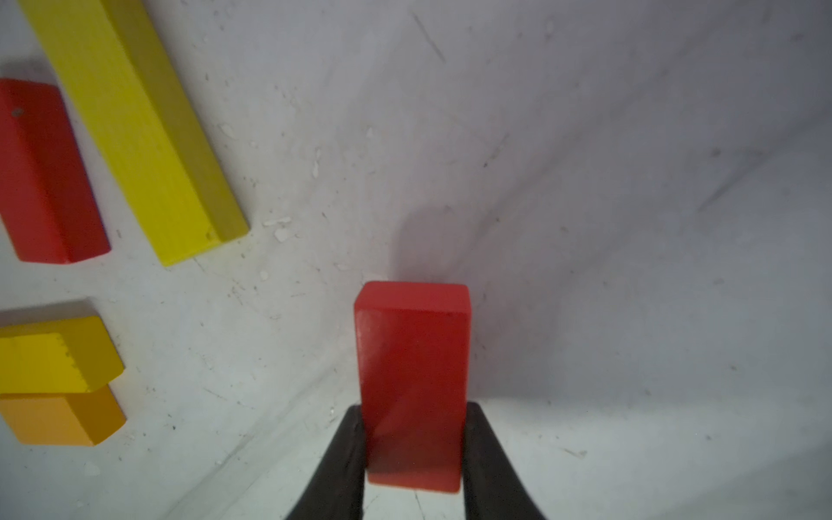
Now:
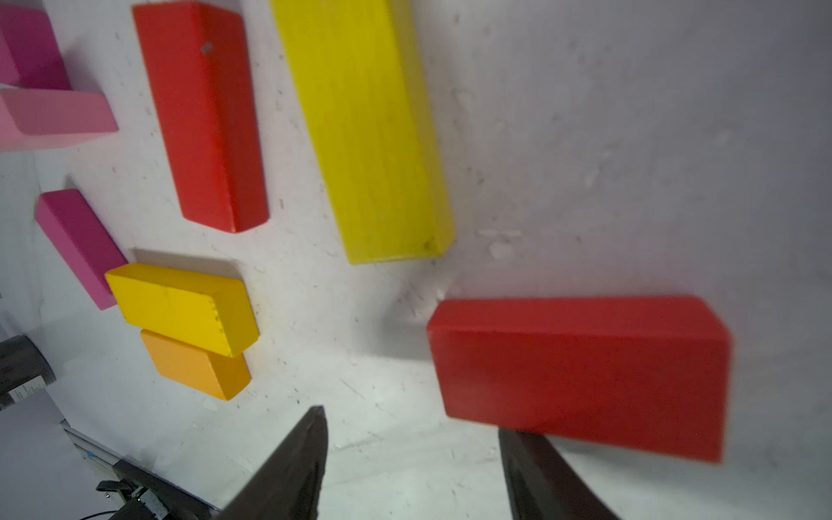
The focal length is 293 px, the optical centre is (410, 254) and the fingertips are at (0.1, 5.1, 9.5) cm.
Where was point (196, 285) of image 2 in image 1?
[46, 328]
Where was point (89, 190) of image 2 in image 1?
out of view
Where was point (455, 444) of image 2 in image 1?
[305, 416]
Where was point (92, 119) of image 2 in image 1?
out of view
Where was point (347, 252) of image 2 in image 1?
[158, 257]
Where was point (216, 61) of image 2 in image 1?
[30, 122]
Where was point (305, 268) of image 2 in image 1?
[150, 288]
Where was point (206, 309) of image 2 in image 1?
[55, 347]
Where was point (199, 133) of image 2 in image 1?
[23, 182]
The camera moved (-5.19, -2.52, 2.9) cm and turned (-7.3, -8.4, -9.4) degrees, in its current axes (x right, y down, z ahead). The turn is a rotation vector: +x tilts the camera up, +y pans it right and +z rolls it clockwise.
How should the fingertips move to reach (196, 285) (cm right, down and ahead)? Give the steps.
In image 1: (46, 328)
Lens distortion: small
Corrected for the turn = (46, 328) rotated by (7.3, 8.4, 9.4) degrees = (139, 234)
Parallax in x = 139 - 196 = -57 px
Pixels from centre = 139 - 410 = -271 px
Depth = (focal length * move right - pixels from centre * move ahead) / parallax = (293 * (-5.19) - (-271) * 2.9) / (-57) = (-1520.67 - (-785.9)) / (-57) = -734.77 / (-57) = 12.9 cm
Right of the camera = (x - centre x) * depth / focal length = (196 - 410) * 12.9 / 293 = -9.4 cm
Down from the camera = (y - centre y) * depth / focal length = (285 - 254) * 12.9 / 293 = 1.4 cm
Offset = (right, down, depth) - fingertips = (-9.4, 1.4, 12.9) - (0.1, 5.1, 9.5) = (-9.5, -3.7, 3.4) cm
Is that point where the fingertips would close? no
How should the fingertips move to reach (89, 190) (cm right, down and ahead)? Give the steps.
In image 1: out of view, so can't triangulate
Estimated depth ≈ 16.0 cm
Right of the camera ≈ -17.6 cm
Down from the camera ≈ -3.3 cm
Offset = (right, down, depth) - fingertips = (-17.6, -3.3, 16.0) - (0.1, 5.1, 9.5) = (-17.7, -8.4, 6.5) cm
Is that point where the fingertips would close? no
